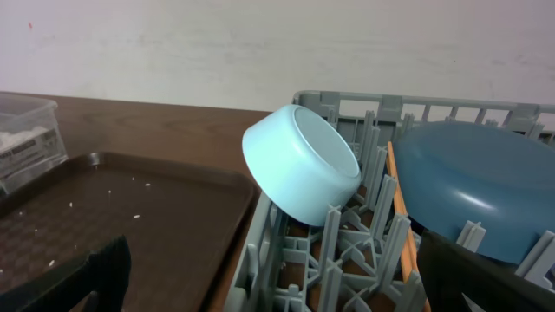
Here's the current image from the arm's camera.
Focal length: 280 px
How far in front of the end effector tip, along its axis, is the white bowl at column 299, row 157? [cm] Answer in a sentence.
The approach depth from the fingertips to the white bowl is about 12.6cm.
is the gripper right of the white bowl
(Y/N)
N
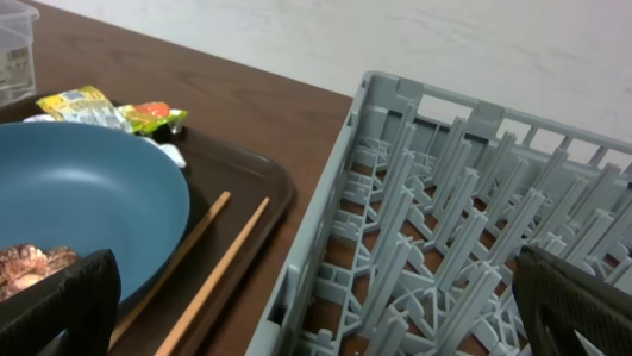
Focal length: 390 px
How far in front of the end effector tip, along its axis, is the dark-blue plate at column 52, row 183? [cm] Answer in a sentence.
The approach depth from the fingertips to the dark-blue plate is about 19.7cm.
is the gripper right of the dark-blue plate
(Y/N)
Y
